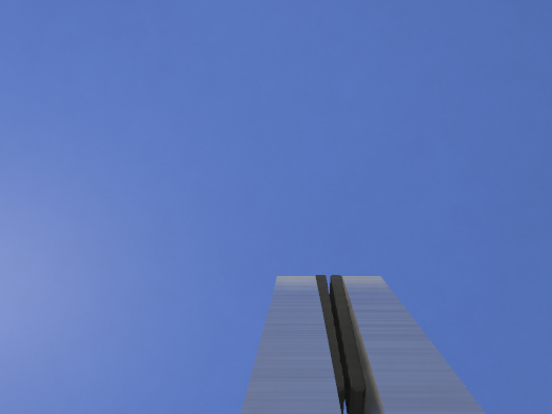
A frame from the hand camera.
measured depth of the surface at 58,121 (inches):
10
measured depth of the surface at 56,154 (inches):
10
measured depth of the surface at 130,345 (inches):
10
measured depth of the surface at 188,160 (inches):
10
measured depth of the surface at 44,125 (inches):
10
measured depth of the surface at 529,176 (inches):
10
